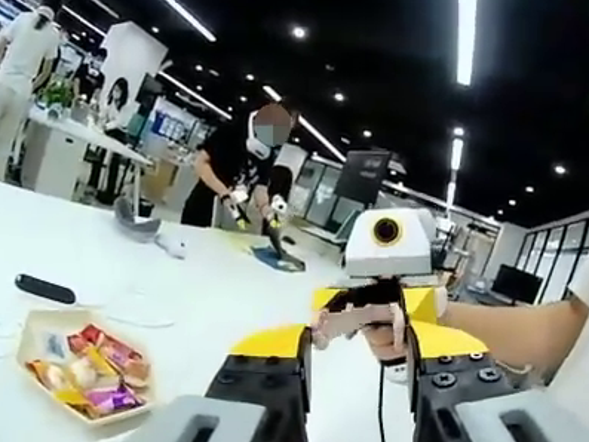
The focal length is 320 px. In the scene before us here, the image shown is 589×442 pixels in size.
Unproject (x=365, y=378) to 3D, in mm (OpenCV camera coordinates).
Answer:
(141, 357, 626)

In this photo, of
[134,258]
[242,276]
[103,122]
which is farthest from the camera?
[103,122]

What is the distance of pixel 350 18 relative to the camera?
268.1 cm

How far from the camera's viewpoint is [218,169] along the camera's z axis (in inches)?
61.73

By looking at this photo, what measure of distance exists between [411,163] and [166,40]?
5220 mm

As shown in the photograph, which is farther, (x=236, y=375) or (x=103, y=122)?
(x=103, y=122)

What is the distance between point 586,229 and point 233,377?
565.7cm

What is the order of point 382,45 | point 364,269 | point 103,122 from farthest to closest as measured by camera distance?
point 103,122 → point 382,45 → point 364,269

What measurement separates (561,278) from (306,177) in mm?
4886

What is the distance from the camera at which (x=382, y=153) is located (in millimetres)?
1917

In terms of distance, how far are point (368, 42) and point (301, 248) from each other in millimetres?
2391

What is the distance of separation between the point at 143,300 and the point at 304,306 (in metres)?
0.535

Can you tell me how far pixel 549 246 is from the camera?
4.483 metres

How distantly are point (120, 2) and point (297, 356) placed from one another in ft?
20.518

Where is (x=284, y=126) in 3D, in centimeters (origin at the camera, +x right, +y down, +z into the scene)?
(-6.2, -48.7, 159.0)

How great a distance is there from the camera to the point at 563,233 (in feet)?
13.607

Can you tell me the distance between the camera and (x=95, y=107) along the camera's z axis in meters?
3.136

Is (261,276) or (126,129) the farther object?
(126,129)

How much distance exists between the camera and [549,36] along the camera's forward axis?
5.000ft

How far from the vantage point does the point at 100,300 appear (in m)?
0.493

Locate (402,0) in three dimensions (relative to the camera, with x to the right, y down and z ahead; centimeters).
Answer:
(88.2, -191.8, 212.5)

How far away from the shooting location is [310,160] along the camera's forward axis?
5.692 meters

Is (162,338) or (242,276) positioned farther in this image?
(242,276)
